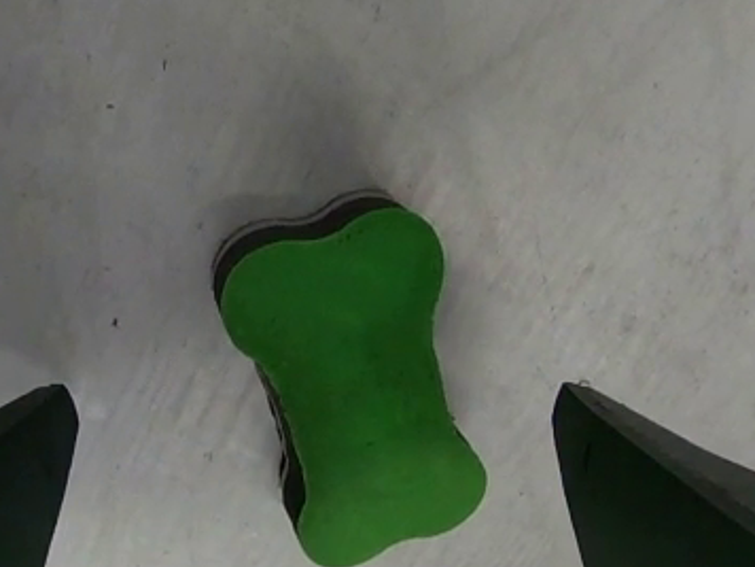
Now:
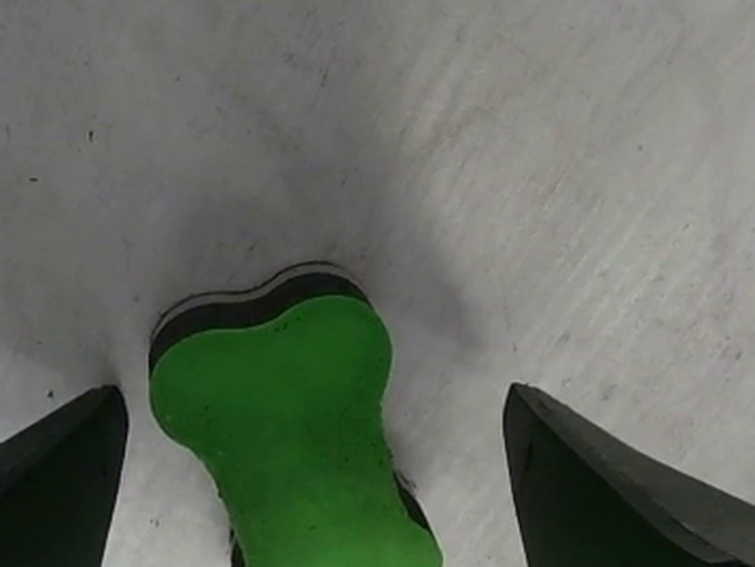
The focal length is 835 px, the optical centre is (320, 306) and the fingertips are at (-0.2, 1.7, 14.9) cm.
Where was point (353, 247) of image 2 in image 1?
[400, 176]
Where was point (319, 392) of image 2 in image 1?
[376, 305]
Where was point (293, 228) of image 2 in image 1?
[346, 156]
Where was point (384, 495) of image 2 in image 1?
[435, 411]
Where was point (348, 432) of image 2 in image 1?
[403, 345]
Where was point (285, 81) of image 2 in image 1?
[341, 15]
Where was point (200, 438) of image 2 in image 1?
[267, 351]
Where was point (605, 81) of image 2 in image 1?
[623, 21]
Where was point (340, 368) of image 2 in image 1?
[396, 280]
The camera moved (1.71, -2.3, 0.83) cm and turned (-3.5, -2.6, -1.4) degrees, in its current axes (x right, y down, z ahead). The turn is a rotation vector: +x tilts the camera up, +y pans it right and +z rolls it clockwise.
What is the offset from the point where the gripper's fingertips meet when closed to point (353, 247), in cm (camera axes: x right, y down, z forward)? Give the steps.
In image 1: (400, 176)
Lens distortion: small
With the camera's turn undone = (400, 176) rotated by (3.5, 2.6, 1.4) degrees = (443, 125)
Parallax in y = 125 - 247 = -122 px
Pixels from centre = 125 - 306 = -181 px
Depth = (focal length · move down - pixels from centre · move ahead) / parallax = (835 · (-2.3) - (-181) · 0.83) / (-122) = (-1920.5 - (-150.23)) / (-122) = -1770.27 / (-122) = 14.5 cm
Right of the camera = (x - centre x) · depth / focal length = (353 - 320) · 14.5 / 835 = 0.6 cm
Down from the camera = (y - centre y) · depth / focal length = (247 - 306) · 14.5 / 835 = -1.0 cm
Offset = (right, down, depth) - fingertips = (0.6, -1.0, 14.5) - (-0.2, 1.7, 14.9) = (0.8, -2.7, -0.4) cm
Between the fingers? no
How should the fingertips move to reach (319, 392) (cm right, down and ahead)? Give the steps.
In image 1: (376, 305)
Lens distortion: small
With the camera's turn undone = (376, 305) rotated by (3.5, 2.6, 1.4) degrees = (415, 256)
Parallax in y = 256 - 392 = -136 px
Pixels from centre = 256 - 306 = -50 px
Depth = (focal length · move down - pixels from centre · move ahead) / parallax = (835 · (-2.3) - (-50) · 0.83) / (-136) = (-1920.5 - (-41.5)) / (-136) = -1879 / (-136) = 13.8 cm
Right of the camera = (x - centre x) · depth / focal length = (319 - 320) · 13.8 / 835 = 0.0 cm
Down from the camera = (y - centre y) · depth / focal length = (392 - 306) · 13.8 / 835 = 1.4 cm
Offset = (right, down, depth) - fingertips = (0.0, 1.4, 13.8) - (-0.2, 1.7, 14.9) = (0.2, -0.3, -1.1) cm
Between the fingers? maybe
